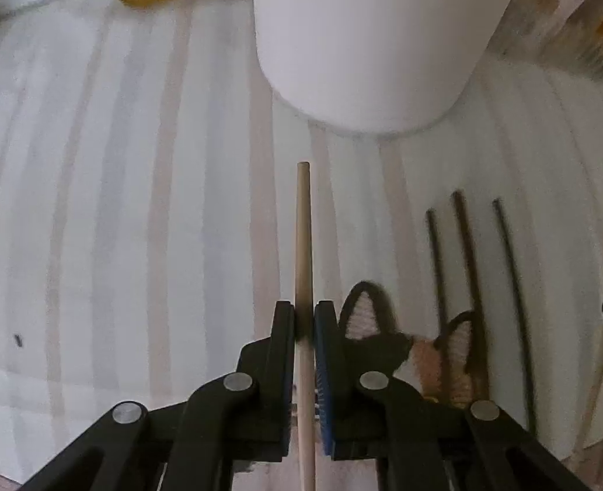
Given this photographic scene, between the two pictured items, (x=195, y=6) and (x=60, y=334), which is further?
(x=195, y=6)

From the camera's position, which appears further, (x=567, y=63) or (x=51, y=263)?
(x=567, y=63)

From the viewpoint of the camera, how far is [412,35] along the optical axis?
0.151 metres

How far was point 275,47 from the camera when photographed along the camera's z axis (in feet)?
0.618

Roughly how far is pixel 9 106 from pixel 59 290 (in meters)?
0.186

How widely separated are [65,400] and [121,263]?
10.3 cm

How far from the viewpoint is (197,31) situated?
0.240 metres

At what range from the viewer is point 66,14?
0.246 metres

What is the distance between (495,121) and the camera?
0.767 ft

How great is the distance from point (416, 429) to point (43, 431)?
247mm

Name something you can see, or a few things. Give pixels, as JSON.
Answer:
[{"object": "light wooden chopstick", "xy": [302, 241]}]

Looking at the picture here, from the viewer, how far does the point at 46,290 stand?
0.197 meters

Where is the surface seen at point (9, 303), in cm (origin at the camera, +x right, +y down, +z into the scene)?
(-20.9, 4.7, 19.3)

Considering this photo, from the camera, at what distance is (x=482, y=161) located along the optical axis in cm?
22.6

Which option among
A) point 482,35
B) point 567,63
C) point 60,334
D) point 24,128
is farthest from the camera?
point 567,63

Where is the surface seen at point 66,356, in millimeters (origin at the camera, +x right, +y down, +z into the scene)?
(-151, 75, 189)

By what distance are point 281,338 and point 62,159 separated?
22.3 centimetres

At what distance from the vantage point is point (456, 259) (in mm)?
211
